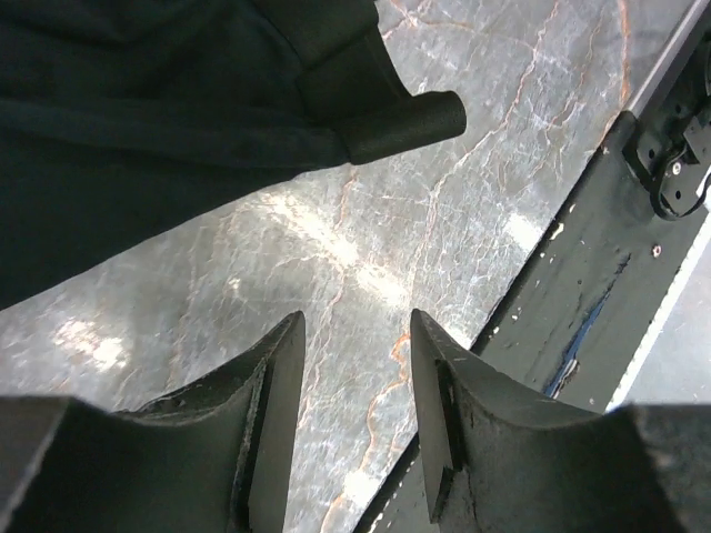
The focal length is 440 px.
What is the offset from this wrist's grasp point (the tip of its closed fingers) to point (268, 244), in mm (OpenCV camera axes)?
(-39, -29, 39)

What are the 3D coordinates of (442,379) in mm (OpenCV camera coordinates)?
(17, 23, 91)

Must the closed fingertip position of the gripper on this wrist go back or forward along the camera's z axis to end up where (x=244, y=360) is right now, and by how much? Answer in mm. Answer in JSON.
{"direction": "back", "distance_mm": 49}

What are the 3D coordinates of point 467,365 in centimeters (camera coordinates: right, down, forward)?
(2.3, 2.2, 9.7)

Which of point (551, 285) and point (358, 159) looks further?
point (551, 285)

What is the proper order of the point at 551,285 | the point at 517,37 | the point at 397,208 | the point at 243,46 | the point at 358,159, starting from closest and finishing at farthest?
the point at 358,159 → the point at 243,46 → the point at 397,208 → the point at 517,37 → the point at 551,285

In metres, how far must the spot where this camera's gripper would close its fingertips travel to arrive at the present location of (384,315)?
0.068

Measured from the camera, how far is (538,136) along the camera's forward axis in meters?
0.247

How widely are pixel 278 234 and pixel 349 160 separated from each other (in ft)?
0.222

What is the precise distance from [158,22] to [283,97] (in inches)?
1.94

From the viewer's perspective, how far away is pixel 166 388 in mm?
176

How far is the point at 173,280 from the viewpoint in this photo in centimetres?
17.3

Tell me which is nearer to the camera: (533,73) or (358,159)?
(358,159)

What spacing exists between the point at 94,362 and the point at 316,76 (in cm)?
14.1

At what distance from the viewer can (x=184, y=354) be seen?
17.8 centimetres

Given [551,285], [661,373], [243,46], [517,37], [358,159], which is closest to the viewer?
[358,159]

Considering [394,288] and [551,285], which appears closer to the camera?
[394,288]

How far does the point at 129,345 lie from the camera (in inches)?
6.63

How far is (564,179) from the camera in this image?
25.9 centimetres

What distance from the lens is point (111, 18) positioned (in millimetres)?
145

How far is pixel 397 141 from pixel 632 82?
23.3 centimetres

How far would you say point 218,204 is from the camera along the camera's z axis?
0.561 feet

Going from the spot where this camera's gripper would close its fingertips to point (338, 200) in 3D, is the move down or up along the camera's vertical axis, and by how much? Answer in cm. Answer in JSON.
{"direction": "up", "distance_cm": 5.0}

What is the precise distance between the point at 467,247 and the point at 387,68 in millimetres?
100

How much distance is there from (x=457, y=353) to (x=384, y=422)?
130 mm

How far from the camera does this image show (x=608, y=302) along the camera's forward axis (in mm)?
280

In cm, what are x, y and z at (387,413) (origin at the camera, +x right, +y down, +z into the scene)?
(1.3, 7.4, 22.1)
